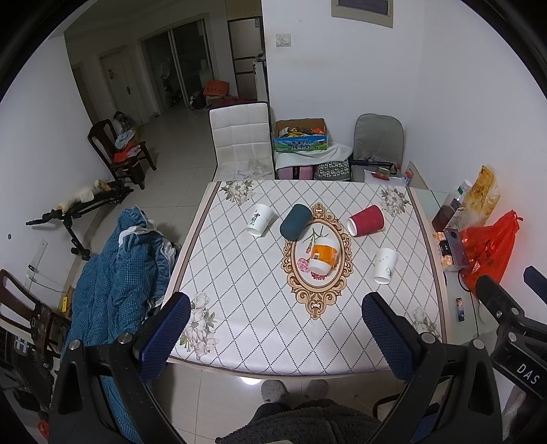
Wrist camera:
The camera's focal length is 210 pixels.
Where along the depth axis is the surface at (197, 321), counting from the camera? 0.512 metres
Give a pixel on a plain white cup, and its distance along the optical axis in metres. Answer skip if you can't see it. (385, 265), 0.516 metres
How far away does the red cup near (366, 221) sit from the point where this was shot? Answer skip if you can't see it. 0.603 metres
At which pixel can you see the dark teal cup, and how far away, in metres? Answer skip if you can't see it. (296, 222), 0.625 metres
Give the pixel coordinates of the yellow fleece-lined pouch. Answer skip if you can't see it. skip
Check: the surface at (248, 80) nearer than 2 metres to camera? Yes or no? no
